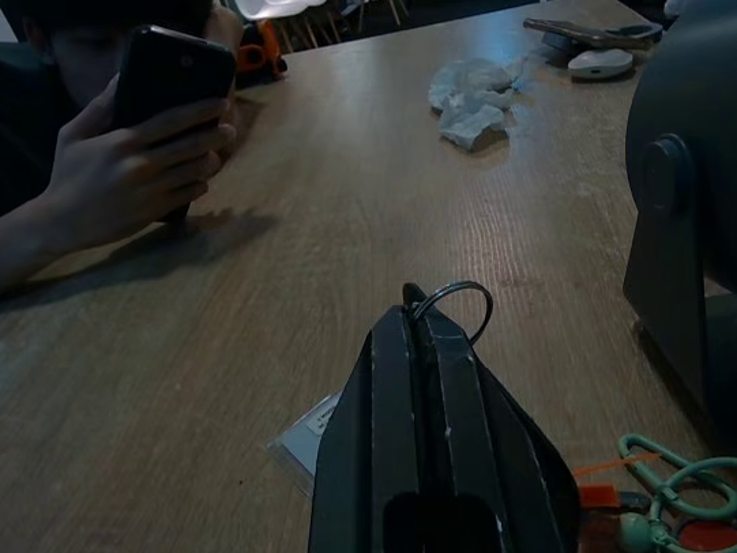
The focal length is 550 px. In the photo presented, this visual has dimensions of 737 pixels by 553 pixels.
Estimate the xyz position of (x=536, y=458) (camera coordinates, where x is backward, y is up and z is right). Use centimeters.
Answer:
(-7.0, -2.3, 2.1)

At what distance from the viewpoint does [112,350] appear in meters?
0.333

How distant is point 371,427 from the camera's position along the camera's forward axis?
0.074 metres

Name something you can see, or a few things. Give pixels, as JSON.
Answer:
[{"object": "thin wire key ring", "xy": [459, 303]}]

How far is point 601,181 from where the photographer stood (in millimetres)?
369

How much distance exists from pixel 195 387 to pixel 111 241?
19.3cm

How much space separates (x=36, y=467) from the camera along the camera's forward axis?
0.265 m

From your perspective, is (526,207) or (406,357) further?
(526,207)

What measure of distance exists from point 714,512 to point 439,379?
0.148m

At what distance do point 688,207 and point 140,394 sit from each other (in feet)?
0.870

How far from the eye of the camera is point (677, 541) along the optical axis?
0.170 m

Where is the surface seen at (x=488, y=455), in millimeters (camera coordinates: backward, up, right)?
(-69, -22, 15)

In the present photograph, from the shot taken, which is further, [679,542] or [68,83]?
[68,83]

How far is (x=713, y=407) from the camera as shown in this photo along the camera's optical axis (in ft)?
0.672

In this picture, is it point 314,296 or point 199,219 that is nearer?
point 314,296

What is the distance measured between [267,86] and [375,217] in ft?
1.611

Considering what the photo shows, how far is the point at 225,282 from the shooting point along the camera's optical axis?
0.369m

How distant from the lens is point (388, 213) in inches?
15.54
